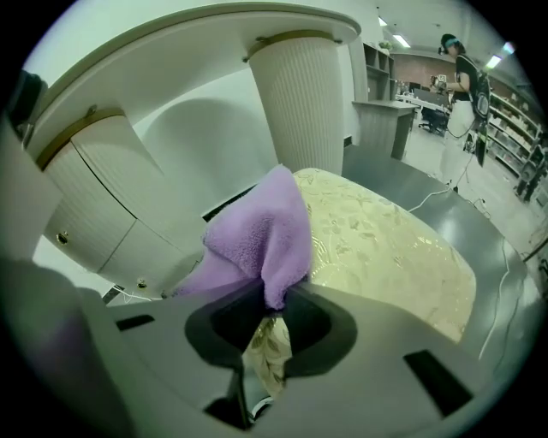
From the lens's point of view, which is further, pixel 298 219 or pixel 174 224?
pixel 174 224

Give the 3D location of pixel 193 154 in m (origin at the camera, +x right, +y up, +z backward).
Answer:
(-0.430, 0.334, -0.583)

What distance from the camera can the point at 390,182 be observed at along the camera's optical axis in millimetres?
689

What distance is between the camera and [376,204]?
0.141 m

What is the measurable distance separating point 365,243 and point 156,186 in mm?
479

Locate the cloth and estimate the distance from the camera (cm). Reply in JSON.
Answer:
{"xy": [256, 235], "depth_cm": 10.7}

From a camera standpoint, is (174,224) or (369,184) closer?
(174,224)

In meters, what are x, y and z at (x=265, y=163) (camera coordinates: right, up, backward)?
(-0.060, 0.357, -0.826)

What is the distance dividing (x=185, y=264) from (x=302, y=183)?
1.334 ft

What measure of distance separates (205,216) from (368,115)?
1615 millimetres

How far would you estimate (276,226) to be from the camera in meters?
0.107

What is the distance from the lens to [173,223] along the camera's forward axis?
0.330 metres

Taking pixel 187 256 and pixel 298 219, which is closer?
pixel 298 219

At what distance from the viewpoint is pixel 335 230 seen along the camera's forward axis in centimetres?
13.5

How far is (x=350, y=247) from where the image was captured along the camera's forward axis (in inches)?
4.63

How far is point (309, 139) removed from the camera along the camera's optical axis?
367 millimetres

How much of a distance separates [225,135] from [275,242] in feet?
2.426

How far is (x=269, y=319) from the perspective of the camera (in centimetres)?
10.0
